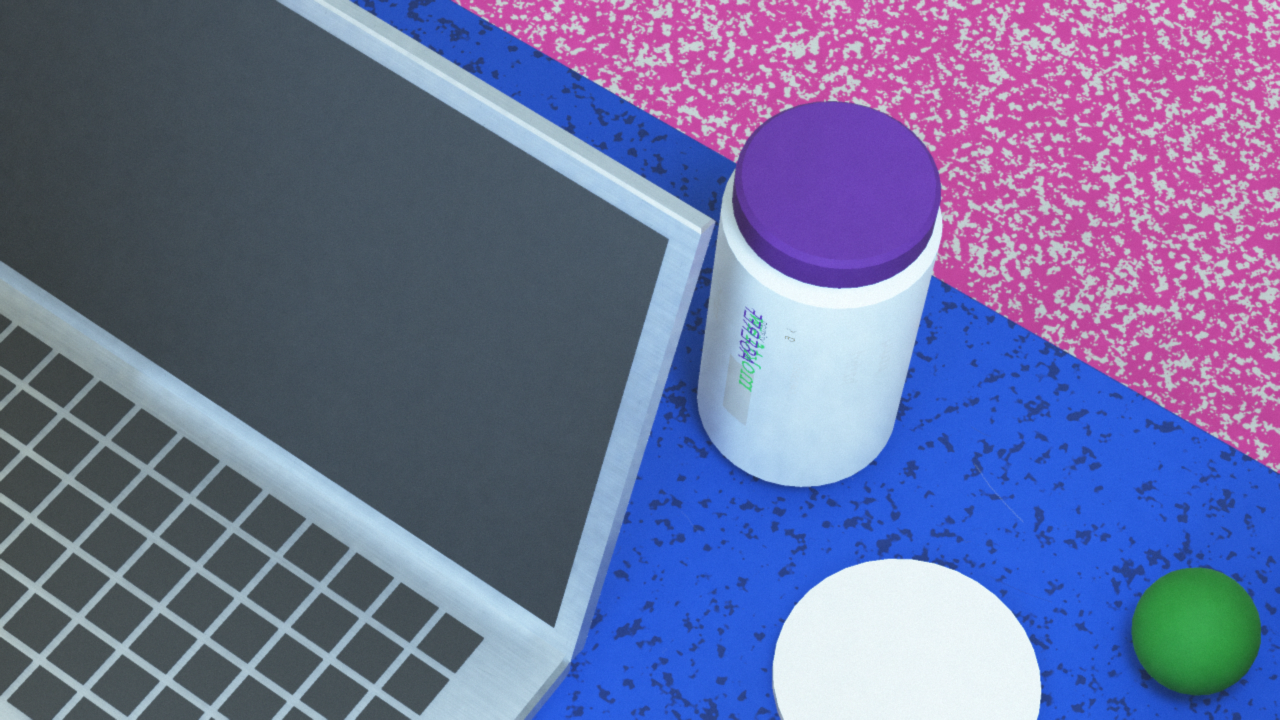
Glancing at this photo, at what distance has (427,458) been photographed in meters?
0.909

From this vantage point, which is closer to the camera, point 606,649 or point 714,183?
point 606,649

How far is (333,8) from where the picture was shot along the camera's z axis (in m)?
0.827

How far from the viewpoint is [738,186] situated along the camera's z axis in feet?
2.866

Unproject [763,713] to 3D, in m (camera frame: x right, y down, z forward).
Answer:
(0.041, 0.119, 0.928)

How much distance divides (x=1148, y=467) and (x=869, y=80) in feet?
3.860

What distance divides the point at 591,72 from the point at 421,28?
1054 millimetres

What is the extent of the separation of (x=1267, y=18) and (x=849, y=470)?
1.330 meters

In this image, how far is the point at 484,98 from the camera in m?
0.811

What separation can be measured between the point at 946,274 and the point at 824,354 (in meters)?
1.160

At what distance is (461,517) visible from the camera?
3.001 feet

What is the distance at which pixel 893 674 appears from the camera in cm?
93.4

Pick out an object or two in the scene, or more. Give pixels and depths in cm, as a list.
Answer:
- ball (1196, 631): 90.8 cm

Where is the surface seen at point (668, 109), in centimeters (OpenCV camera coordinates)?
(2.2, -19.1, 211.1)

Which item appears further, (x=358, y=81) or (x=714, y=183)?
(x=714, y=183)

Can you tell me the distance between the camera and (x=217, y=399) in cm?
95.6

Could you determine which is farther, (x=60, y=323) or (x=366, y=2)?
(x=366, y=2)

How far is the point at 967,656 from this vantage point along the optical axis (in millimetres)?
939
